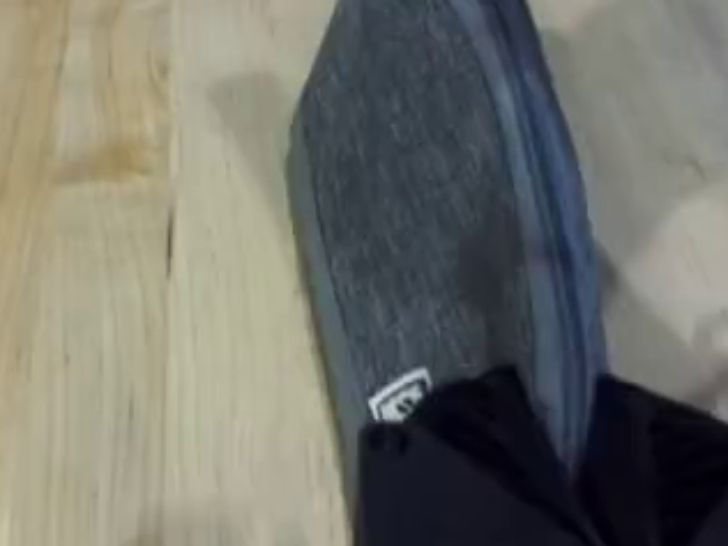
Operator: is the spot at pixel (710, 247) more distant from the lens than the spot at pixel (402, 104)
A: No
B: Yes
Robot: B: Yes
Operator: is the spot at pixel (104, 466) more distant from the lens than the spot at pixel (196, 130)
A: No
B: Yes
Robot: A: No
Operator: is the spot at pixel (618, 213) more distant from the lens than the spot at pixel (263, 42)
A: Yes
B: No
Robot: B: No
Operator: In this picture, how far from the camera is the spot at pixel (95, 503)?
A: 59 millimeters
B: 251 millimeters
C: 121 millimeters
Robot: B: 251 millimeters
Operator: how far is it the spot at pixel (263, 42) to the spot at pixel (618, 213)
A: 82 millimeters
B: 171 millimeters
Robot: B: 171 millimeters
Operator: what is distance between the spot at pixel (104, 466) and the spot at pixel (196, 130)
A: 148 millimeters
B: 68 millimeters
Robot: A: 148 millimeters
